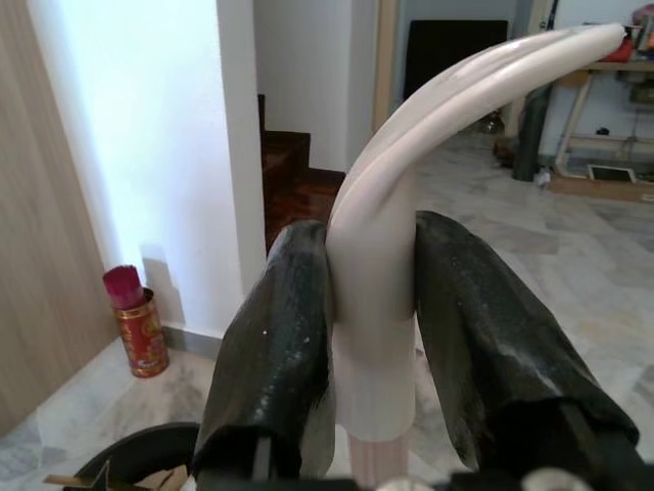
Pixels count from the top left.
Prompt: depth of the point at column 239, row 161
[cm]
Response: 92.3 cm

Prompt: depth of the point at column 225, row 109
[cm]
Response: 84.5 cm

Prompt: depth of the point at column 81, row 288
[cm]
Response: 108.5 cm

